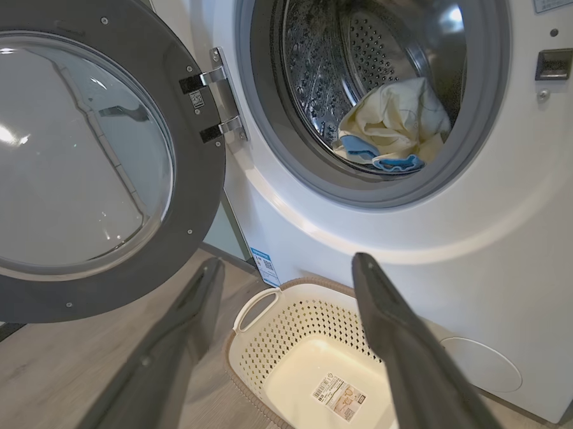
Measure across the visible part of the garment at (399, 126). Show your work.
Physical size ~ 16.8 cm
Endpoints: (344, 158), (441, 103)
Size in pixels = sqrt((441 - 344)**2 + (158 - 103)**2) = 112 px
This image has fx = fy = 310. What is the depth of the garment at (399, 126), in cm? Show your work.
Depth = focal length * physical size / size in pixels = 310 * 16.8 / 112 = 46.5 cm
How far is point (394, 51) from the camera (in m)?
0.594
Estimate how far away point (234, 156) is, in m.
0.529
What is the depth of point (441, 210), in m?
0.344
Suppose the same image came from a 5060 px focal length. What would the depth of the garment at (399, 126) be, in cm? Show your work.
Depth = focal length * physical size / size in pixels = 5060 * 16.8 / 112 = 759.0 cm
